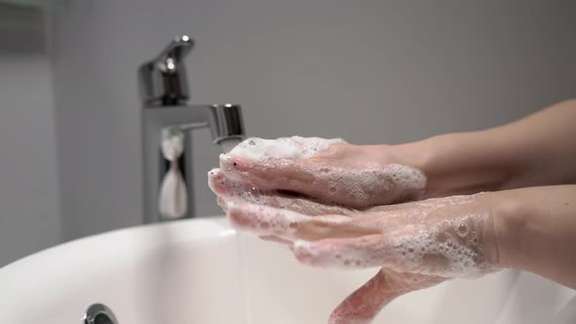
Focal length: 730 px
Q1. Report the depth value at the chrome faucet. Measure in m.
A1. 0.661 metres

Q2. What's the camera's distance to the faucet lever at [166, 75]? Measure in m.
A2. 0.645 metres

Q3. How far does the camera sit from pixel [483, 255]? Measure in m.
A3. 0.466 metres

